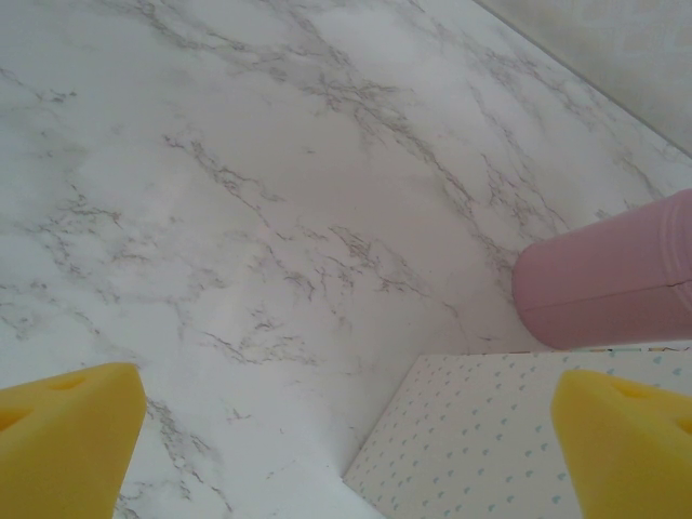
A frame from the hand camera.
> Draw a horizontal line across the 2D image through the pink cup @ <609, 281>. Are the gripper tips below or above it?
The gripper tips appear below the pink cup @ <609, 281> in the 2D image.
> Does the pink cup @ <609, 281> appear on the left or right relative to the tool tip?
Right for the pink cup @ <609, 281>.
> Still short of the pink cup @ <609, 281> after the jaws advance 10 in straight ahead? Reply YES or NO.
NO
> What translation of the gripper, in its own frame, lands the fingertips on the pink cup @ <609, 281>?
Shift 7.4 in to the right, 3.5 in down and 7.5 in forward.
